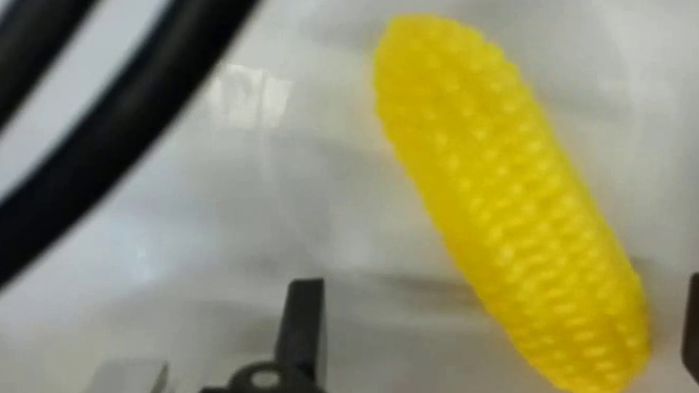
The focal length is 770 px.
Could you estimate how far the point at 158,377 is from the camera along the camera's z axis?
0.12 metres

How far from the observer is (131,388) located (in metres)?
0.11

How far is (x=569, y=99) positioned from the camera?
166 millimetres

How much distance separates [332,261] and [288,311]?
1.36 inches

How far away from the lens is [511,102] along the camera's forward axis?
15.2 centimetres

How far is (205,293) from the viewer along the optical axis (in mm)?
163

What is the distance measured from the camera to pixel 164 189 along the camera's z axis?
162 millimetres

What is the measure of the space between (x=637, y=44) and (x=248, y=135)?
0.09 meters

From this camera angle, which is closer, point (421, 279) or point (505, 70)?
point (505, 70)

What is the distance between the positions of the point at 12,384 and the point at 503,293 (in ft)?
0.31

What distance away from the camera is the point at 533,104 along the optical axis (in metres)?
0.15

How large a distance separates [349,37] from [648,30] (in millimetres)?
62

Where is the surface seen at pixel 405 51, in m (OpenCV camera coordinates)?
(0.011, -0.028, 0.152)

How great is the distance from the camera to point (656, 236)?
6.58 inches

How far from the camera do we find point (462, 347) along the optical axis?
17.2 centimetres

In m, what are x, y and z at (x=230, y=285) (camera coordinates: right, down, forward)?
(-0.026, 0.019, 0.166)

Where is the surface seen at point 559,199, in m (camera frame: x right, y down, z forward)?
(0.043, 0.001, 0.155)

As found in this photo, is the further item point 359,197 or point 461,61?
point 359,197

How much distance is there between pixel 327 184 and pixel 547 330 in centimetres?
5.7
